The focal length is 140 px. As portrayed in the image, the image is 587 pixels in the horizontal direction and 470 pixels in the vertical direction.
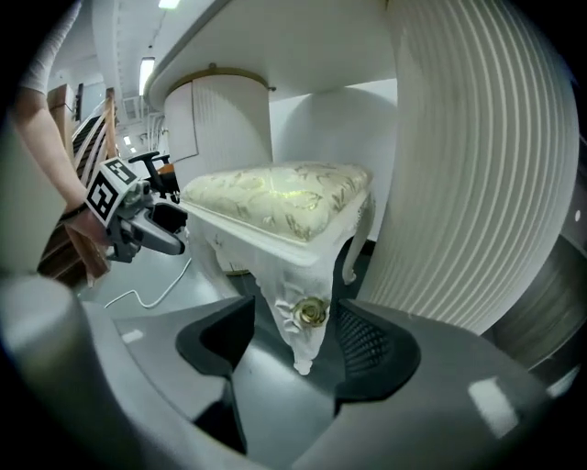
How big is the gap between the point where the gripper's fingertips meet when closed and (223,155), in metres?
0.47

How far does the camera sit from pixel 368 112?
0.43m

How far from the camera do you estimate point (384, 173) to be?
0.52m

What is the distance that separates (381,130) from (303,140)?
0.40 metres

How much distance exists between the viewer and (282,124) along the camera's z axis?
2.288ft

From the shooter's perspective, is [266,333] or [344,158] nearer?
[266,333]

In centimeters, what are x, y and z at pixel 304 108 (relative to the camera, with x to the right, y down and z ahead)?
(4.6, -63.8, 58.0)

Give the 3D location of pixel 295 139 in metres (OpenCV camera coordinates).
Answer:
(0.003, -0.522, 0.696)

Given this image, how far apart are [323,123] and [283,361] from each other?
92.9 centimetres

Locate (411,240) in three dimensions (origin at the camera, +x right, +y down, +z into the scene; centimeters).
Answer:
(21.2, 1.5, 21.1)

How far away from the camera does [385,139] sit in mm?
444

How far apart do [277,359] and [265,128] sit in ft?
2.30

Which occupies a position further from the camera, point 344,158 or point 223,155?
point 344,158

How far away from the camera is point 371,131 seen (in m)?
0.46

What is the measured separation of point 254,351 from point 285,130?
1013 millimetres

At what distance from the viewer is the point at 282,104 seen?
633 mm

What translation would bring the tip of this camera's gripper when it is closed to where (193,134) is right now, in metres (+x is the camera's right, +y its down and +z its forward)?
(-0.299, -0.348, 0.206)

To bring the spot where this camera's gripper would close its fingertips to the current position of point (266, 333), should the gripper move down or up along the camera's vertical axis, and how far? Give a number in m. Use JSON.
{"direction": "down", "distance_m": 0.251}

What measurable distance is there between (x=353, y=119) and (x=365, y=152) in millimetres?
156

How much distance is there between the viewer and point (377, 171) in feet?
1.76

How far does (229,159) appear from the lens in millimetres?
404

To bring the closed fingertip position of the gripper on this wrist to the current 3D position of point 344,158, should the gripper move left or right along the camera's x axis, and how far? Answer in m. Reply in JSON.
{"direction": "right", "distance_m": 0.242}

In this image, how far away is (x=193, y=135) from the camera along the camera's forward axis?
31.3 centimetres

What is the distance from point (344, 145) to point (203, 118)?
57.4 centimetres
